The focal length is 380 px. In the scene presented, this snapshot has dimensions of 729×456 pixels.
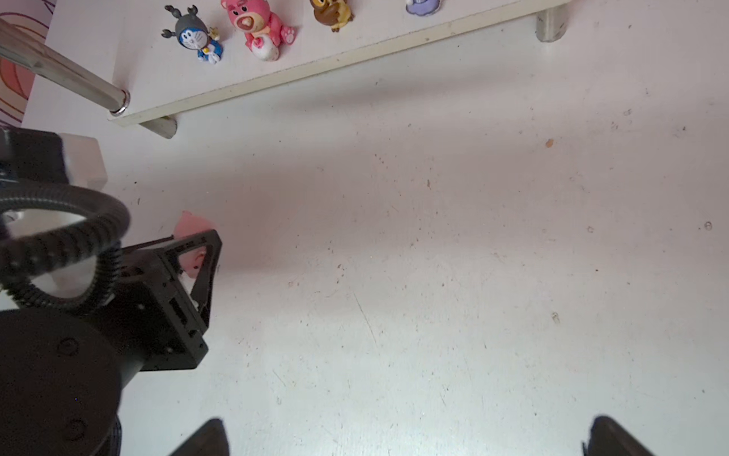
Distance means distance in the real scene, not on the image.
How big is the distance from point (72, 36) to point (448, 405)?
0.785 meters

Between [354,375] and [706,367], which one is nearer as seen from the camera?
[706,367]

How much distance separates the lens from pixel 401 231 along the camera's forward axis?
358 millimetres

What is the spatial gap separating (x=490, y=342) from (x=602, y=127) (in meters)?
0.193

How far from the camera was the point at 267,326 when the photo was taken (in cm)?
39.7

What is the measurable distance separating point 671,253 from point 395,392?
0.241m

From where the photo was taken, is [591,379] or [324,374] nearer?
[591,379]

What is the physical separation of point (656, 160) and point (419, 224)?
0.200 meters

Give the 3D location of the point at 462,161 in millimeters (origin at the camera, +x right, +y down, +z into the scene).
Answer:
(93, -58, 347)

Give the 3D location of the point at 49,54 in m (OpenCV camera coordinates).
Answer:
(-0.298, -0.155, 0.399)

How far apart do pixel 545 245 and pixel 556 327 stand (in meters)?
0.061

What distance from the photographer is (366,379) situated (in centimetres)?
34.2

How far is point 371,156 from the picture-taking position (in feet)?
1.277

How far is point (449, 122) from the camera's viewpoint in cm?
36.1

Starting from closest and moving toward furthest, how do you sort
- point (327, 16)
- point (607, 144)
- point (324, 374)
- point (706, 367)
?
point (706, 367)
point (607, 144)
point (327, 16)
point (324, 374)

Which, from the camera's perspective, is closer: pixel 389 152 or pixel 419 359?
pixel 419 359

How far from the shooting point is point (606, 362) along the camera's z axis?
10.46 inches

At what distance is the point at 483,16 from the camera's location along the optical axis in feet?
0.986

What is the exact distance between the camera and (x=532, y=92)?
333 millimetres

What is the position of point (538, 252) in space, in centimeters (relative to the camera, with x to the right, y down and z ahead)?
(14.5, 1.9, 30.2)

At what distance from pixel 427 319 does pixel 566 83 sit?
0.761ft

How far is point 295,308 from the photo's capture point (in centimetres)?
38.8

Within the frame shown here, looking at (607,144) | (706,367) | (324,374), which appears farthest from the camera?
(324,374)
